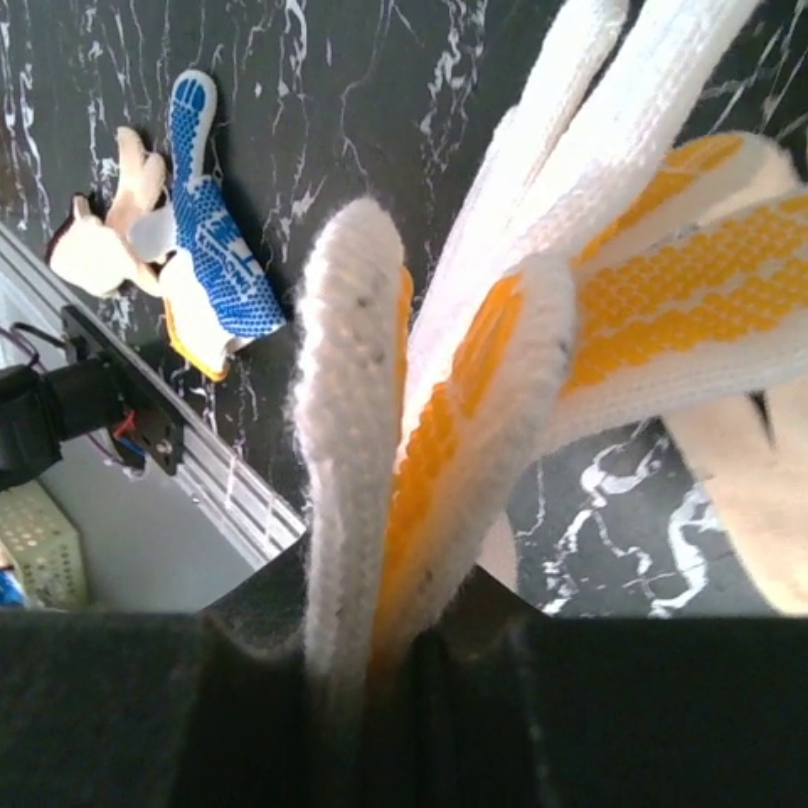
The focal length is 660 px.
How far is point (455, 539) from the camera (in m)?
0.081
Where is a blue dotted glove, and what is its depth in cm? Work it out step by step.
Pixel: (228, 270)
Opposite edges: (173, 85), (248, 337)
Span in pixels = √((248 − 173)² + (337 − 85)²) = 263 px
Physical span ≈ 15.1 cm
Depth = focal length × physical span / span in pixels = 660 × 15.1 / 263 = 37.9 cm
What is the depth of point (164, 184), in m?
0.435
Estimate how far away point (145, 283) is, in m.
0.500
